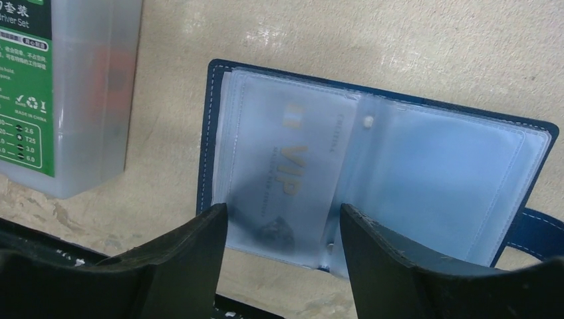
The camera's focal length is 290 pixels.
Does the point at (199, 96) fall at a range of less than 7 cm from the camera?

No

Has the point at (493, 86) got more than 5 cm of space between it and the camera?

Yes

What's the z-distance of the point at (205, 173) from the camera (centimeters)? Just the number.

15.6

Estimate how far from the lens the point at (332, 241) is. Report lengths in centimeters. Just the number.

15.0

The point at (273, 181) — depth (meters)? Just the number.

0.144

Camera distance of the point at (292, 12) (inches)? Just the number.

5.2

